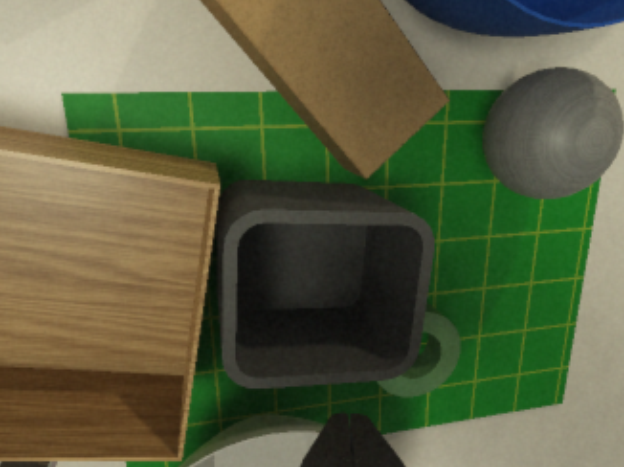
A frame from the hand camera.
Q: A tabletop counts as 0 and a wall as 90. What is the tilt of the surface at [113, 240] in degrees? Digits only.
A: 0
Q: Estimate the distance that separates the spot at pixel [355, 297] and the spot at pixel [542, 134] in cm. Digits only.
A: 13.2
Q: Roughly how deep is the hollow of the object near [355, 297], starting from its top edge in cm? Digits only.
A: 7.3
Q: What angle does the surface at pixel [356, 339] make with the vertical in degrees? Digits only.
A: 0
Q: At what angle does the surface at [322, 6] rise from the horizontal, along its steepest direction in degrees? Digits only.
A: 0
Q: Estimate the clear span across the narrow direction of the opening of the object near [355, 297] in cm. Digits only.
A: 6.8
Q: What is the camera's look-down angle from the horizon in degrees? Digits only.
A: 71
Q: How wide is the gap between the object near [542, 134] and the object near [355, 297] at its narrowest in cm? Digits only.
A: 5.9
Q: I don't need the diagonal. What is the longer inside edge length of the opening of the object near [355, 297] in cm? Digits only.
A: 7.8
